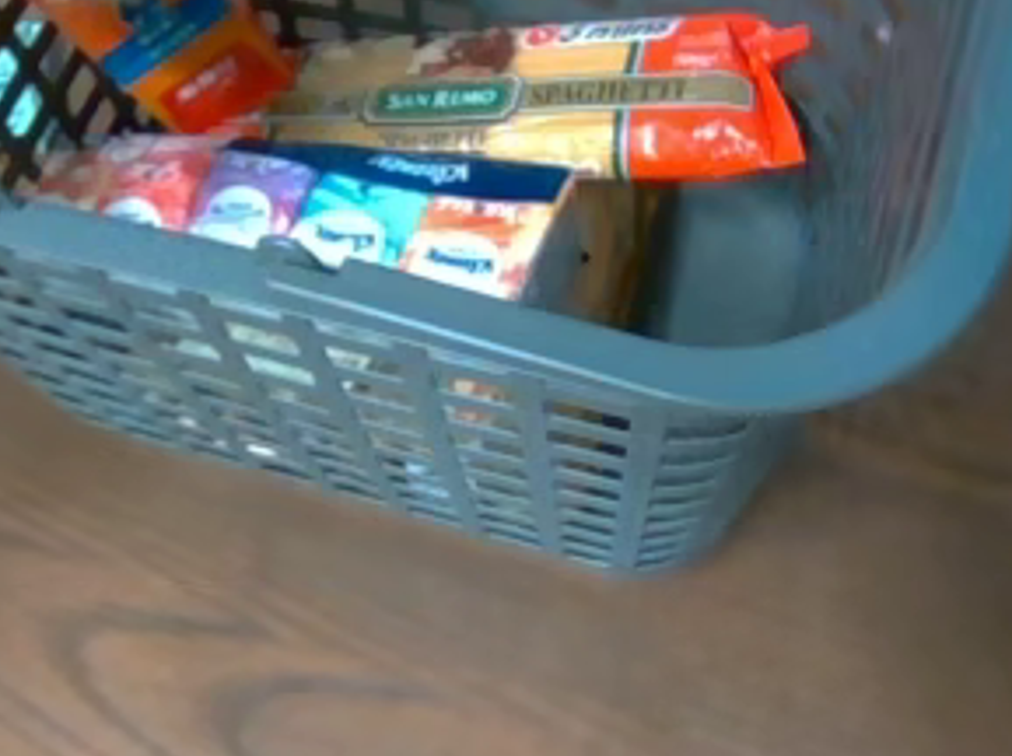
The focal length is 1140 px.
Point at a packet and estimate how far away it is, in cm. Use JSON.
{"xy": [639, 99], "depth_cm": 47.5}
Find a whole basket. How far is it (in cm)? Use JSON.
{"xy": [569, 435], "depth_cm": 34.3}
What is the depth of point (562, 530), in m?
0.468
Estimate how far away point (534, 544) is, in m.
0.526
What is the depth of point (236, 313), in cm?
32.4
